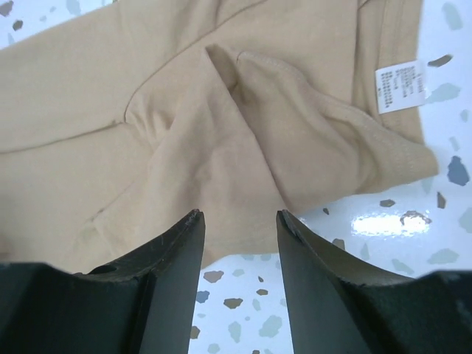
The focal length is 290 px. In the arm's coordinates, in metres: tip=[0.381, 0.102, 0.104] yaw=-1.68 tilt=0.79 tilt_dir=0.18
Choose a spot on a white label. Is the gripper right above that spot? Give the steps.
White label: at (400, 82)
Going straight down, the gripper lands at: (268, 193)
Gap right in the image ≈ 0.092 m
Gap up in the image ≈ 0.080 m
Image right, in the arm's axes = (cos(yaw), sin(yaw)) = (cos(-1.68), sin(-1.68)) = (-0.109, -0.994)
Image up, in the arm's axes = (-sin(yaw), cos(yaw)) = (0.994, -0.109)
Move = gap right · image right + gap up · image up = 0.092 · (-0.109, -0.994) + 0.080 · (0.994, -0.109) = (0.069, -0.100) m
New position = tip + move = (0.381, 0.102) + (0.069, -0.100) = (0.450, 0.002) m
Distance to move = √(0.069² + (-0.100)²) = 0.121 m
Lined up (within 0.02 m)? 0.121 ≥ 0.02, so no
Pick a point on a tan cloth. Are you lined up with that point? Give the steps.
Tan cloth: at (148, 110)
Going straight down, the gripper lands at: (268, 193)
Gap right in the image ≈ -0.110 m
Gap up in the image ≈ 0.066 m
Image right, in the arm's axes = (cos(yaw), sin(yaw)) = (cos(-1.68), sin(-1.68)) = (-0.109, -0.994)
Image up, in the arm's axes = (-sin(yaw), cos(yaw)) = (0.994, -0.109)
Move = gap right · image right + gap up · image up = -0.110 · (-0.109, -0.994) + 0.066 · (0.994, -0.109) = (0.078, 0.102) m
New position = tip + move = (0.381, 0.102) + (0.078, 0.102) = (0.459, 0.204) m
Distance to move = √(0.078² + 0.102²) = 0.128 m
Lined up (within 0.02 m)? 0.128 ≥ 0.02, so no
